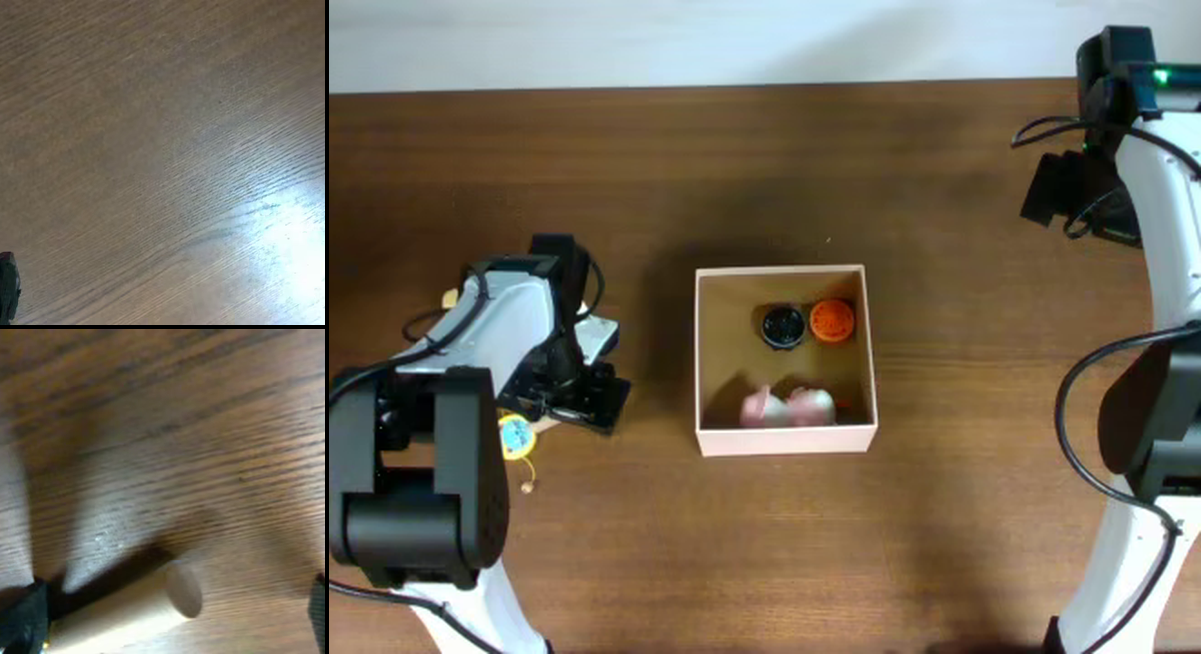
Query: If I'm looking through this camera, how far away is the pale wooden peg seen at <129, 608> (inches)? Answer in JSON.
Result: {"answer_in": 3.0}
Query: In the left-right direction, how far is the pale wooden peg seen at <129, 608> from the fingers (inches)? Answer in JSON. Count right as positive.
Result: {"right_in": -0.5}
